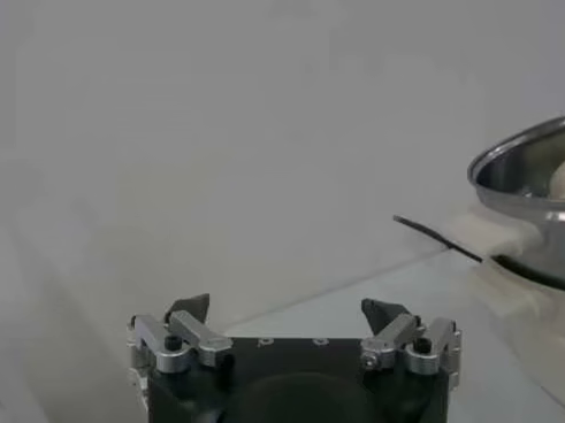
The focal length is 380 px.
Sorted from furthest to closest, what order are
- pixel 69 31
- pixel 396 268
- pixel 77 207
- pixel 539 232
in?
pixel 396 268
pixel 77 207
pixel 69 31
pixel 539 232

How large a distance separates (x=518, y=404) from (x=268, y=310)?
428mm

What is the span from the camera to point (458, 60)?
623mm

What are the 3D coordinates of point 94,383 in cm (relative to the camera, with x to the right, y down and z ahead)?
(-38.0, 34.8, 74.4)

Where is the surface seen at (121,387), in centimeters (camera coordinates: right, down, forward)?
(-32.9, 35.9, 75.1)

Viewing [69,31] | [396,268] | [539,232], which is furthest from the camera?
[396,268]

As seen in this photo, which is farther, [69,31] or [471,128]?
[471,128]

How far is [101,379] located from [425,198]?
2.361ft

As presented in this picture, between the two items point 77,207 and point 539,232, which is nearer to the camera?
point 539,232

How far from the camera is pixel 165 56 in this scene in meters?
0.60

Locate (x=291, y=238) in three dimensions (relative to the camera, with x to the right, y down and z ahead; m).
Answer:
(0.016, 0.049, 0.687)

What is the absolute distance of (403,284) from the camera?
26.06 inches

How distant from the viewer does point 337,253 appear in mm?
700

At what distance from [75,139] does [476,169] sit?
602mm

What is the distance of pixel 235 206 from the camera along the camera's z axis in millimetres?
666

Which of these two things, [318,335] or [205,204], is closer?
[318,335]

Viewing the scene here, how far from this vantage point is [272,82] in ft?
2.02

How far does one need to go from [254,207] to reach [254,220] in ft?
0.08

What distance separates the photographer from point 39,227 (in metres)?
0.66

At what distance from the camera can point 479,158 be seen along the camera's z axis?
42.3cm

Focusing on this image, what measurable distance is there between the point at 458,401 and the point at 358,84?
468 millimetres

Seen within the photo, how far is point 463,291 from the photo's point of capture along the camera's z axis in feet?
1.93

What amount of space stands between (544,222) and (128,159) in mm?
585
